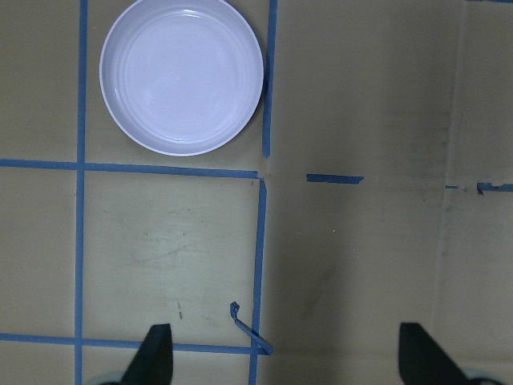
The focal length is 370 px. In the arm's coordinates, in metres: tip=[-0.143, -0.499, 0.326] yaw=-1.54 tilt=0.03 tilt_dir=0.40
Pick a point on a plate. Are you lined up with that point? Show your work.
Plate: pixel (182, 67)
Where the gripper would land: (270, 216)
Offset right in the image ~ -0.111 m
Offset up in the image ~ 0.194 m
Image right, in the arm's axes = (cos(yaw), sin(yaw)) = (cos(-1.54), sin(-1.54)) = (0.031, -1.000)
Image up, in the arm's axes = (-sin(yaw), cos(yaw)) = (1.000, 0.031)
Move = offset right * image right + offset up * image up = -0.111 * (0.031, -1.000) + 0.194 * (1.000, 0.031) = (0.191, 0.117) m
New position = tip + move = (-0.143, -0.499) + (0.191, 0.117) = (0.048, -0.382) m
Distance to move = sqrt(0.191**2 + 0.117**2) = 0.224 m
Lined up (within 0.02 m)? 0.224 >= 0.02, so no
